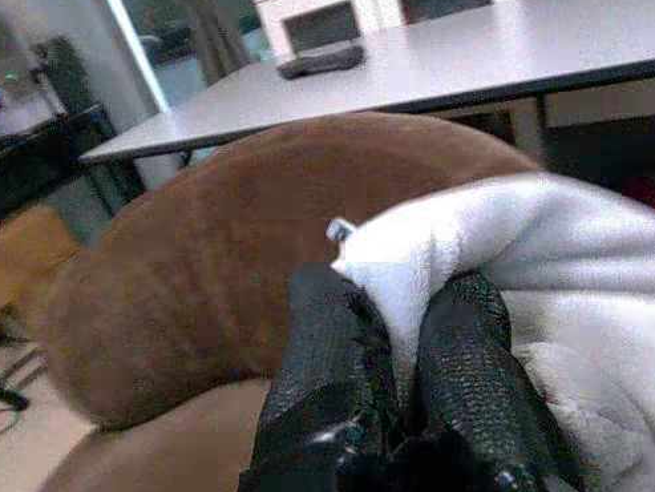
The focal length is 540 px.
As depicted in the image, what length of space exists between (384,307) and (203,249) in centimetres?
78.9

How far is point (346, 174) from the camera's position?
0.692m

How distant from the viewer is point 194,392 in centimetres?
90.6

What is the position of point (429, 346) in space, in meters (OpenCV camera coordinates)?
(0.013, 0.013, 0.071)

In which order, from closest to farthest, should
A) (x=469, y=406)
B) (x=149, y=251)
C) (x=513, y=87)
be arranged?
1. (x=469, y=406)
2. (x=513, y=87)
3. (x=149, y=251)

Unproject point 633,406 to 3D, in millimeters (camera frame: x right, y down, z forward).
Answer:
(49, 26, 85)

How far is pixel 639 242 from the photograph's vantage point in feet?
0.332

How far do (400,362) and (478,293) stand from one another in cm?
1.8

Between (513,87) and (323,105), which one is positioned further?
(323,105)

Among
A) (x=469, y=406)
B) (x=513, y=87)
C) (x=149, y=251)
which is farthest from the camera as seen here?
(x=149, y=251)

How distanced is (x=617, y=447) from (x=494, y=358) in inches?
1.06

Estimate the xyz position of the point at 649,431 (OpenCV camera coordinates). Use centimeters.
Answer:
(5.2, 3.0, 8.5)

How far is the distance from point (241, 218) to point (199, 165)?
142 millimetres

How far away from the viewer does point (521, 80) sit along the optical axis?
0.693 metres

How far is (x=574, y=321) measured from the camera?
0.327 feet

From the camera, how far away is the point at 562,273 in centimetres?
10.3

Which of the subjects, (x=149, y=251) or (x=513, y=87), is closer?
(x=513, y=87)

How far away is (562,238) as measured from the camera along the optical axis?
102 mm

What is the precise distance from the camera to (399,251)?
8.2cm

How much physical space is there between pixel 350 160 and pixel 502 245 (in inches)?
23.86

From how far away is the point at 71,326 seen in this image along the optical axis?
2.759 ft

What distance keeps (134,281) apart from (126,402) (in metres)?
0.196

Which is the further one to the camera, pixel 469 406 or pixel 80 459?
pixel 80 459
